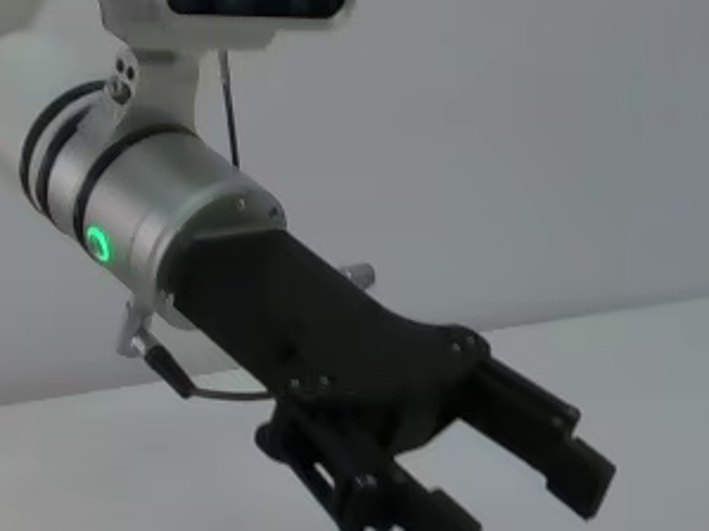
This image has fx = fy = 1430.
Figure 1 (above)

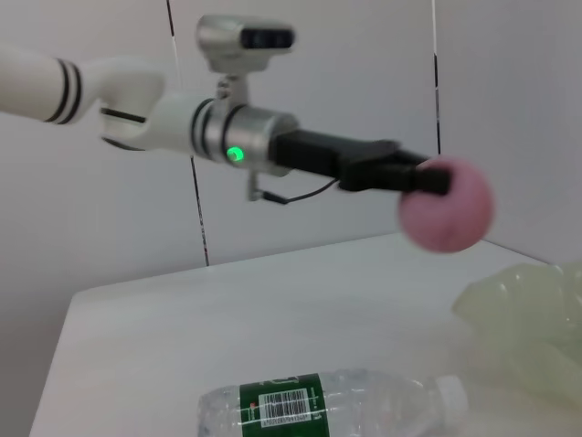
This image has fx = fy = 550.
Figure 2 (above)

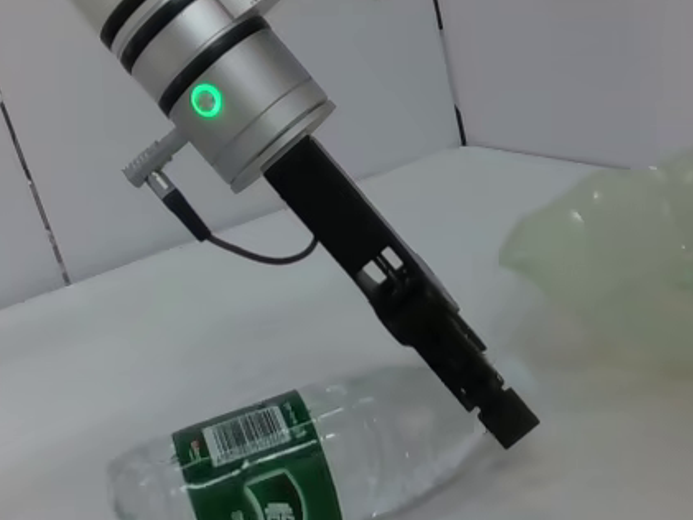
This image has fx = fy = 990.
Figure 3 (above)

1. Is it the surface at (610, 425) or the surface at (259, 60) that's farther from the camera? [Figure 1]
Of the surface at (610, 425) and the surface at (259, 60), the more distant from the viewpoint is the surface at (259, 60).
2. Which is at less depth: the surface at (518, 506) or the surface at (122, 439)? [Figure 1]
In the comparison between the surface at (518, 506) and the surface at (122, 439), the closer to the camera is the surface at (518, 506).
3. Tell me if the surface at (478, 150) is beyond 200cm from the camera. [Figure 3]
No.
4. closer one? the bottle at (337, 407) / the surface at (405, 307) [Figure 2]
Looking at the bottle at (337, 407) and the surface at (405, 307), what sits nearer the lens is the bottle at (337, 407).
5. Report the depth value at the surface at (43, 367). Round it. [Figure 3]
The distance between the lens and the surface at (43, 367) is 68cm.
